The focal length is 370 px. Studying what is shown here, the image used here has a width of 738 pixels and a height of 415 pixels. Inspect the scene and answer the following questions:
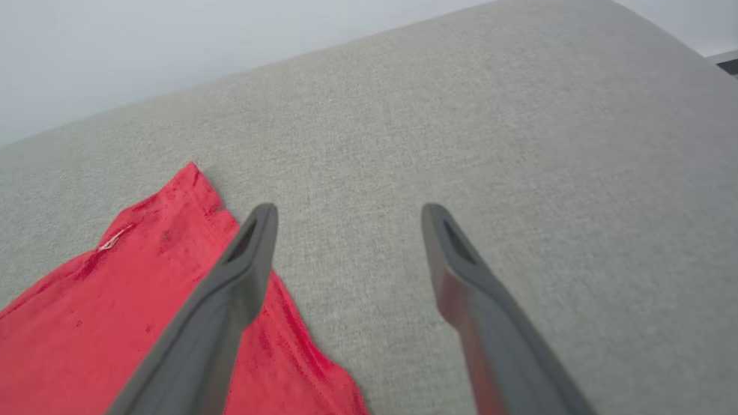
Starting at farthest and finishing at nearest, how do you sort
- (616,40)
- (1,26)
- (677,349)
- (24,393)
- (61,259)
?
(1,26) → (616,40) → (61,259) → (24,393) → (677,349)

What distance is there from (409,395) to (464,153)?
0.506 feet

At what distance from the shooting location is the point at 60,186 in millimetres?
315

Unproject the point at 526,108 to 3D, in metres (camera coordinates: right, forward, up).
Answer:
(0.115, 0.272, 0.073)

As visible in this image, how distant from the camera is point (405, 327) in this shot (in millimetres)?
187

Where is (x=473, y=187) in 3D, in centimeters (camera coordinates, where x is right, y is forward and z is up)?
(6.5, 23.3, 1.3)

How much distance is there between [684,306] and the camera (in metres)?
0.175

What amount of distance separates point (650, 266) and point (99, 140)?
468 millimetres

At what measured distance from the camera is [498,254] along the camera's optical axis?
0.203 meters

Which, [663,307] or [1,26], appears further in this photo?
[1,26]

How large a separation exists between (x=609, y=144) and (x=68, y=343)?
35.8 cm

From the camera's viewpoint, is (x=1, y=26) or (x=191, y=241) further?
(x=1, y=26)

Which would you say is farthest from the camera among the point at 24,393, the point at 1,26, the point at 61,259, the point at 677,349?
the point at 1,26

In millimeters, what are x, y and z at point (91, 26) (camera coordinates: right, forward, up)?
(-400, 483, 261)

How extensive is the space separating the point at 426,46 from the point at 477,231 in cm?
22.5

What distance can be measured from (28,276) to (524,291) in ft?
1.099

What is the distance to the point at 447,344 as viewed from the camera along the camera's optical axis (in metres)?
0.180

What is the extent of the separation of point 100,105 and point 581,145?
683 millimetres

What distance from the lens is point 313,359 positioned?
0.589 feet

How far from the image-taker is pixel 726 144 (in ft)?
0.741

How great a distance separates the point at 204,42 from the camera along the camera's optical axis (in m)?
0.529

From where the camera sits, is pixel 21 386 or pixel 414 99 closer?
pixel 21 386

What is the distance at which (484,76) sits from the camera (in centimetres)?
30.5
